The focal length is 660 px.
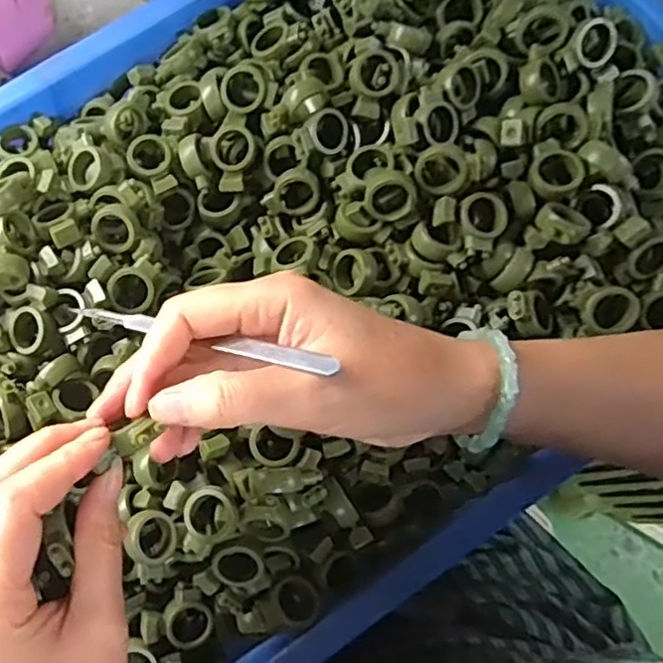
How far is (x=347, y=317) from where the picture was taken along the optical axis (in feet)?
0.876

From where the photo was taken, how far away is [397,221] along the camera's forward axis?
39.0 cm

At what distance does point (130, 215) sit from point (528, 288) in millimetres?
223

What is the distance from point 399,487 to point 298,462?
0.056 m

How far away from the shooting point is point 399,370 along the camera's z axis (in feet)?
0.861

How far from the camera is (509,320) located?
0.391 m

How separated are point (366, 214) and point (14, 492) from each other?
9.92 inches

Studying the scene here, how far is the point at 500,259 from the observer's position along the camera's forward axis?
39.8 centimetres

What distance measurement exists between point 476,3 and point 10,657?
443 millimetres

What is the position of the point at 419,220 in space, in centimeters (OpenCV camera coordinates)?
(4.2, -6.1, 39.4)

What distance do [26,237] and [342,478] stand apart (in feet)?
0.730

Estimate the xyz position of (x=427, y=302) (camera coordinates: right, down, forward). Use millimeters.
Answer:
(46, -14, 388)

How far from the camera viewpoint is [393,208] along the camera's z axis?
38.5cm

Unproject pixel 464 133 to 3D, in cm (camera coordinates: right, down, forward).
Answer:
(6.9, -11.3, 41.8)

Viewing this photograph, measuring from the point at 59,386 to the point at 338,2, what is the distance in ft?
0.956

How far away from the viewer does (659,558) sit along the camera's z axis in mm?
1279

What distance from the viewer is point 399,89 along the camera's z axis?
403 mm

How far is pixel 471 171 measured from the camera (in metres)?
0.383
